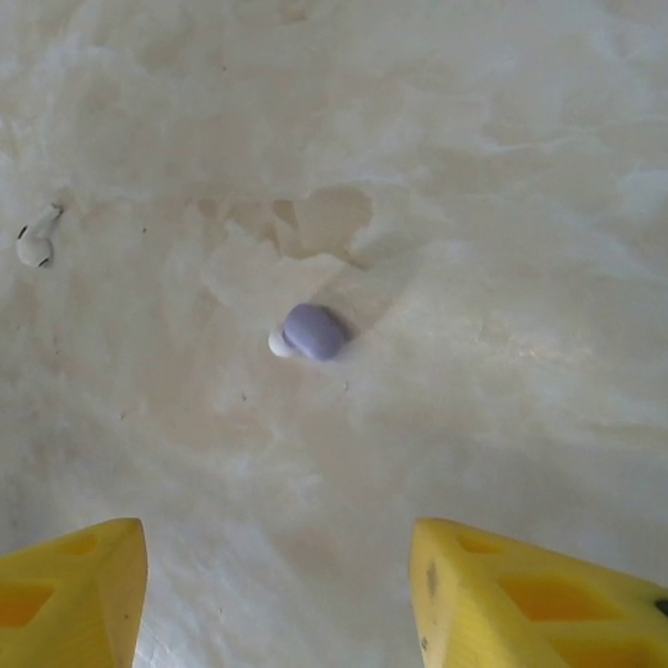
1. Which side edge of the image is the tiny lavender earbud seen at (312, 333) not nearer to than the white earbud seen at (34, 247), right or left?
left
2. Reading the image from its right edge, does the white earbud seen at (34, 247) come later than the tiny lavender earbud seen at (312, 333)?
yes
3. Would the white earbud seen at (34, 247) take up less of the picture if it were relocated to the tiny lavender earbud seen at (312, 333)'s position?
no
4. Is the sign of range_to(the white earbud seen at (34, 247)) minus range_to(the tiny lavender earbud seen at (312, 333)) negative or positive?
positive
